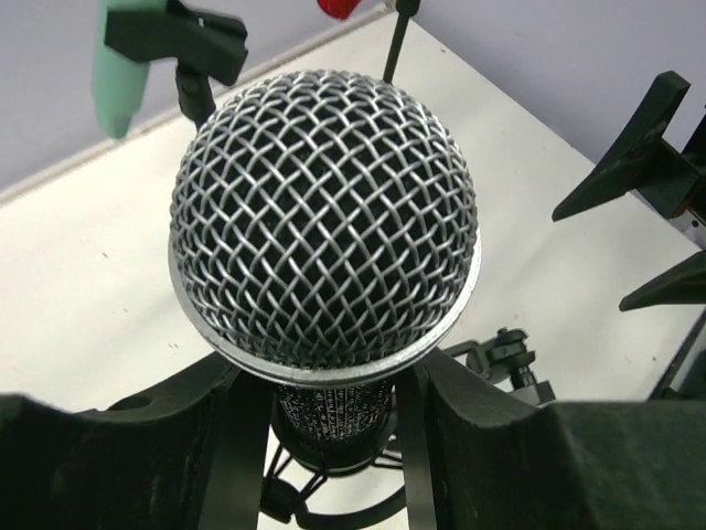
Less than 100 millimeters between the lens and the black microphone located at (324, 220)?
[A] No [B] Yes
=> B
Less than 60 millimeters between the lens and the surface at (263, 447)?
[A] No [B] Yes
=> A
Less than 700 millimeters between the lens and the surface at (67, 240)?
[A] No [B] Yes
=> B
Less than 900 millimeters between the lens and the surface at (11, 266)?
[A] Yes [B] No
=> A
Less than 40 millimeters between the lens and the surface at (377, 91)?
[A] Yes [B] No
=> B
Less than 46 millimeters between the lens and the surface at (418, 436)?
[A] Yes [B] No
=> B
